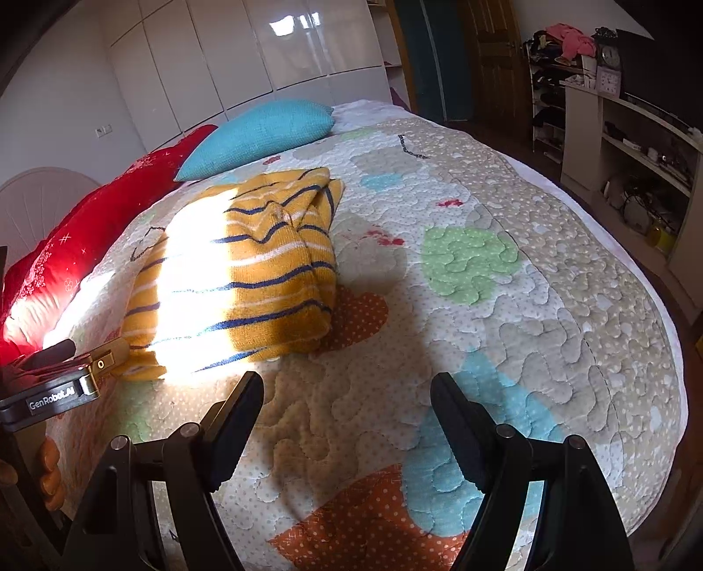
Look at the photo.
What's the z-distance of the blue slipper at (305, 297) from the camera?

I don't see a blue slipper.

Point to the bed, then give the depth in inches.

(549, 272), 6.3 inches

